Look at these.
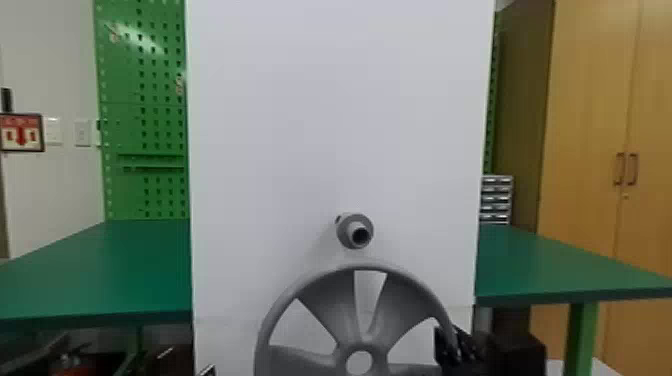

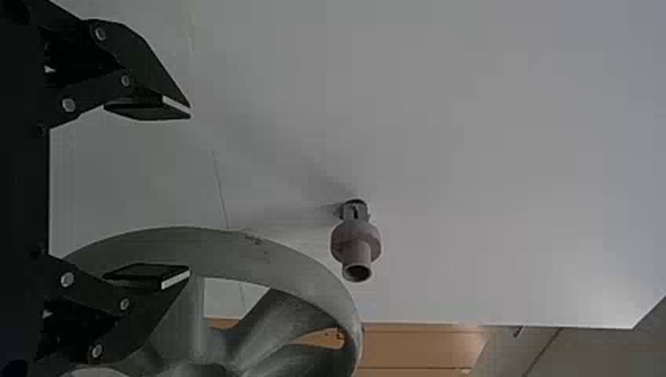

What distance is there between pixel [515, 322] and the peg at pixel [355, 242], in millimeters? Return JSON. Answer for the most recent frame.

{"estimate_mm": 468}

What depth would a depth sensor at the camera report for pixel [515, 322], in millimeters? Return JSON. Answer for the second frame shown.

{"estimate_mm": 683}

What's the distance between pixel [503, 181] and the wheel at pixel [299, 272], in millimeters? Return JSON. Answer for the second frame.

{"estimate_mm": 372}

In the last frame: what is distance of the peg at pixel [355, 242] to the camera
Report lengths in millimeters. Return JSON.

{"estimate_mm": 436}

